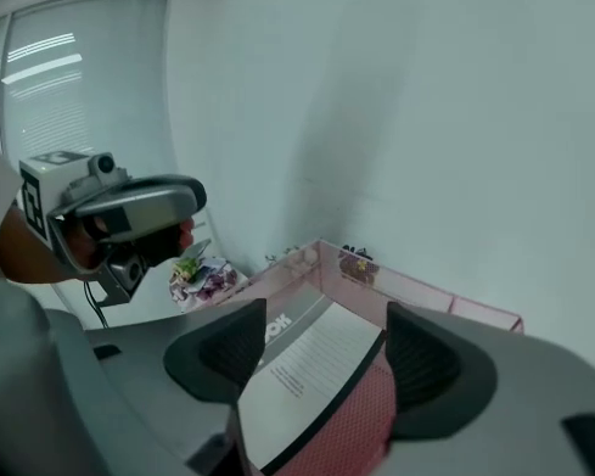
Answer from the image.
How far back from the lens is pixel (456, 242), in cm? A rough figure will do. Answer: Somewhere near 34 centimeters.
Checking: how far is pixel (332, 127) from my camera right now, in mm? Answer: I'd estimate 437 millimeters.
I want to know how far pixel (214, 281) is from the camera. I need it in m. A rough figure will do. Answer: About 0.95 meters from the camera.
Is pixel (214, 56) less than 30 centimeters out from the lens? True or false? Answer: False.
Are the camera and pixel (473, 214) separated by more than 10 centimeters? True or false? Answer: True.
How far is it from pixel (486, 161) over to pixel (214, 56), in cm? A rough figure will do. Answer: Approximately 109 centimeters.
